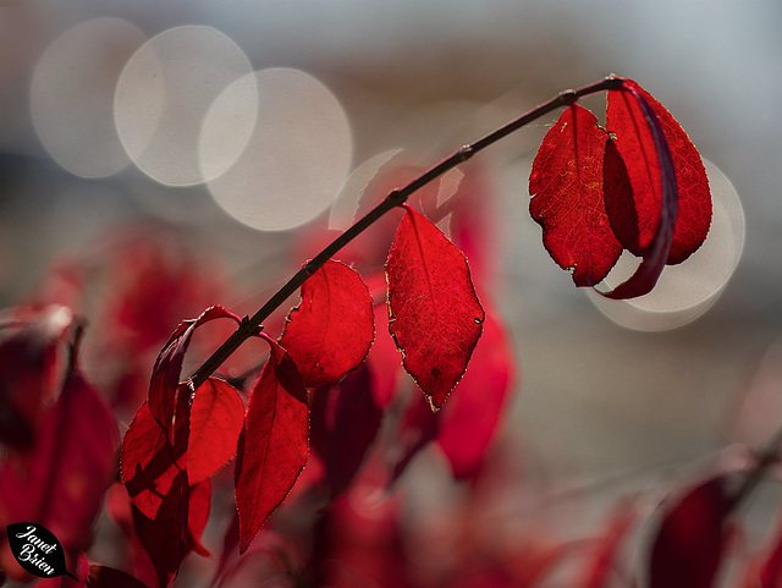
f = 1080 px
Could you estimate how far the leaf stem at pixel (383, 210) is from the camera?
A) 6 inches
B) 9 inches
C) 4 inches
B)

What's the camera depth reading for the dark red leaf in shadow at pixel (664, 214)?
A) 4 inches
B) 1 inch
C) 2 inches
D) 8 inches
D)

I wonder if pixel (36, 340) is further away from the camera than pixel (620, 133).
A) Yes
B) No
A)

